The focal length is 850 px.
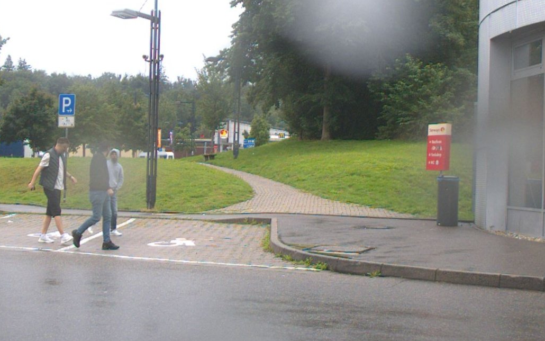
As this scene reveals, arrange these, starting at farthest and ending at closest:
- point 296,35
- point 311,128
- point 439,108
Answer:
point 311,128, point 296,35, point 439,108

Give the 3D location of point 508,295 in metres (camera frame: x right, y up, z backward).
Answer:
(2.69, -1.36, -9.98)

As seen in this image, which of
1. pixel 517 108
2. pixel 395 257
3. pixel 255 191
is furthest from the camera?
pixel 255 191

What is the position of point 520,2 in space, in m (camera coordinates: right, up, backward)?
(4.52, 2.92, -15.79)

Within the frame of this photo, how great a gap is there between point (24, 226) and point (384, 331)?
13079 mm

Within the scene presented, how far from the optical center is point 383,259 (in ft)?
39.0

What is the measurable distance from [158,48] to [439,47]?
2359 centimetres

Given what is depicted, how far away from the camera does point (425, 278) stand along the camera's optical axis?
426 inches

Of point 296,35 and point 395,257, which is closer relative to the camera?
point 395,257

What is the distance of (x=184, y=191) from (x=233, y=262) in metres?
13.0

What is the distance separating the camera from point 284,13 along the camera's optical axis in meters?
41.7

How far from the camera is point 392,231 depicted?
1591 cm

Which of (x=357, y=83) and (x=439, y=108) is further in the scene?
(x=357, y=83)

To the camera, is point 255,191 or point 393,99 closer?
point 255,191

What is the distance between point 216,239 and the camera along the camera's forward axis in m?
16.3

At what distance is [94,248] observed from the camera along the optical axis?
14.9 metres

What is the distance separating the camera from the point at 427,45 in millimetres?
44198

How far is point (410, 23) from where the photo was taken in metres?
50.9

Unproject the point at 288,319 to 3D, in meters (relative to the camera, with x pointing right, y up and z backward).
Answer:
(0.15, -1.35, -8.20)

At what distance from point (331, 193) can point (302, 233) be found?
10.0 metres

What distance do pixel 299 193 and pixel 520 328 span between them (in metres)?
18.1

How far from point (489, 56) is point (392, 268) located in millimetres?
7457

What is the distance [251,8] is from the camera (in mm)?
44044
